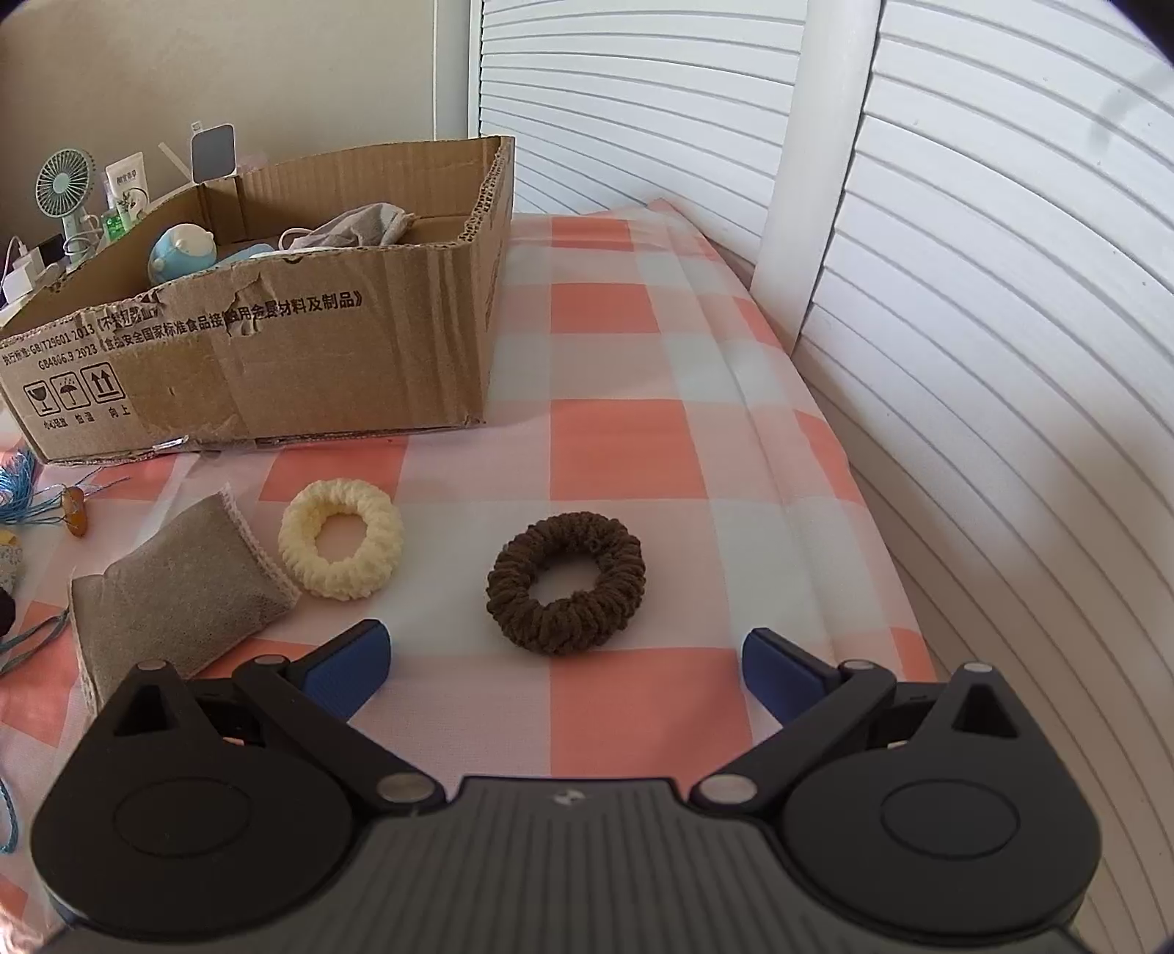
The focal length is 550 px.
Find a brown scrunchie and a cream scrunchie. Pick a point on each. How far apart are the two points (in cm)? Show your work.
Brown scrunchie: pixel (580, 621), depth ~ 14.4 cm
Cream scrunchie: pixel (365, 571), depth ~ 15.6 cm
Offset across the image ~ 6.6 cm
Depth offset = 15.6 - 14.4 = 1.2 cm
Total distance = sqrt(offset across the image**2 + depth offset**2) = sqrt(6.6**2 + 1.2**2) = 6.7 cm
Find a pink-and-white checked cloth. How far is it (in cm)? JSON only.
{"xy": [646, 398], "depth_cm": 22.9}
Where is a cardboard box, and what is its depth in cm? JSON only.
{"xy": [312, 346], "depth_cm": 16.8}
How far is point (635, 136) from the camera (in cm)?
44.3
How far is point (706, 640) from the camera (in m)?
0.153
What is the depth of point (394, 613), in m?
0.157
